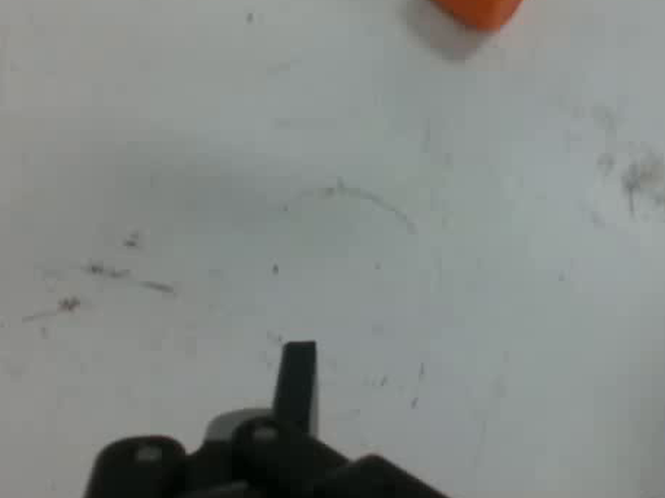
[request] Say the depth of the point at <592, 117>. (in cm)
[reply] 52.3
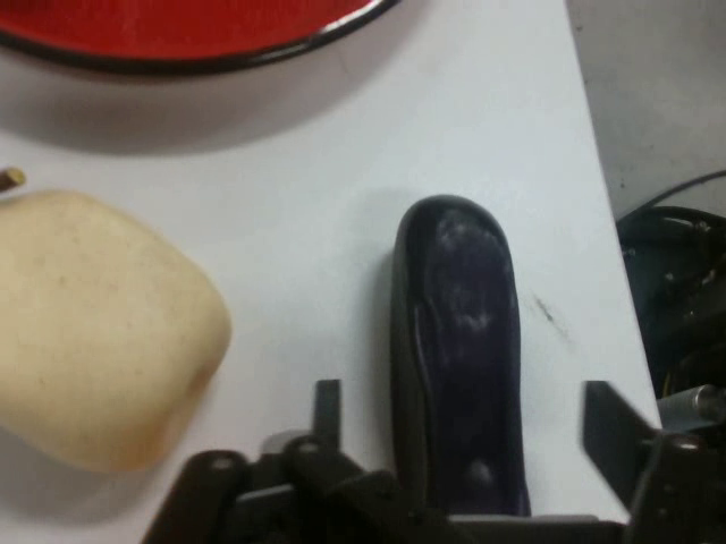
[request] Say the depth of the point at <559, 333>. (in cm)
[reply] 24.9
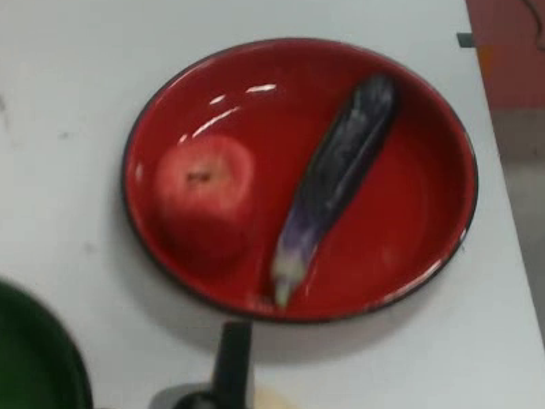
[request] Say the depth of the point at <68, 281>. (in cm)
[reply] 55.3
